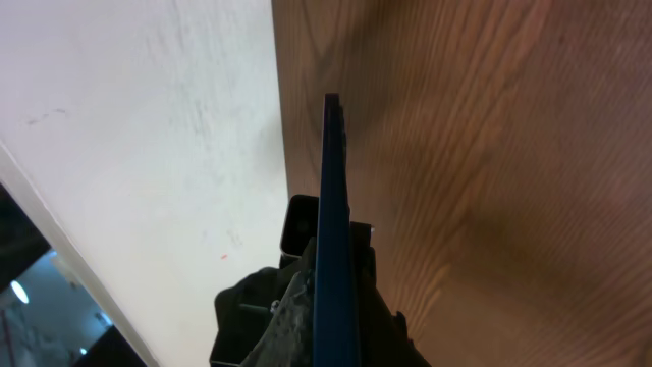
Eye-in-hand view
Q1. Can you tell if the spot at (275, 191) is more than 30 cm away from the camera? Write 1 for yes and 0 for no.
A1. 1

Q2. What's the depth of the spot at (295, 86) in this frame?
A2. Its depth is about 51.6 cm.

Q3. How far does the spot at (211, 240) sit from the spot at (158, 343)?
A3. ~23.4 cm

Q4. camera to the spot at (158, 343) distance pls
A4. Looks like 63.0 cm.

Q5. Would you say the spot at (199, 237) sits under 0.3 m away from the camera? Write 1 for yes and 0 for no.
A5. 0

